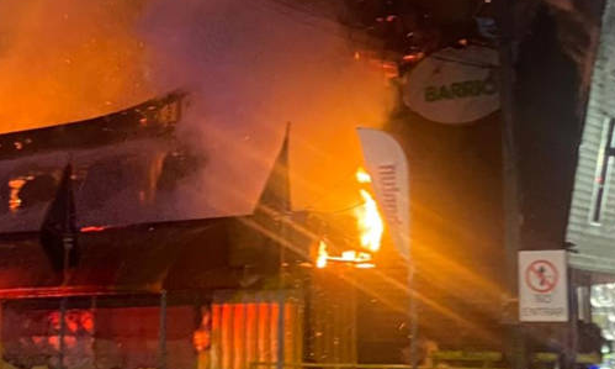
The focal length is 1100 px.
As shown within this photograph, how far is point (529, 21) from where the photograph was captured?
16.3 meters

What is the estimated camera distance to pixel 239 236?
16.8 metres

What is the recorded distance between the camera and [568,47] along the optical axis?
16.2 meters

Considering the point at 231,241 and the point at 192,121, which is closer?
the point at 231,241

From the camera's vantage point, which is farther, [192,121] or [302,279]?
[192,121]

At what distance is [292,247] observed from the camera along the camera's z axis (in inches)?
632

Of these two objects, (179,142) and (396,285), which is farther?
(179,142)

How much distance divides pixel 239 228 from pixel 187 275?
107 cm

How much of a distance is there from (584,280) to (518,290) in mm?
3821

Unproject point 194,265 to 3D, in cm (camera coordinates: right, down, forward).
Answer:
(-174, 125, 1678)

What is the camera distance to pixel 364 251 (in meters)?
16.4

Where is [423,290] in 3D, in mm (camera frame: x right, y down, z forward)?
(1755, 1607, 16748)

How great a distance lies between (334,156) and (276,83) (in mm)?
2210

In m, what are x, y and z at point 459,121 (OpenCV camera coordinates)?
(2.31, -0.96, 16.80)

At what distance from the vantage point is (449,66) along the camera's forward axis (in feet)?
55.4

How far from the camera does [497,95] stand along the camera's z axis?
16.4 metres

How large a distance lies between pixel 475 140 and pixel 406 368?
4.14 meters

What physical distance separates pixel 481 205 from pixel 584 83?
92.8 inches

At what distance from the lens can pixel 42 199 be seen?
20953 mm

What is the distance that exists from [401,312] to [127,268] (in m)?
4.46

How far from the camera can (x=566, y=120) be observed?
16333 millimetres
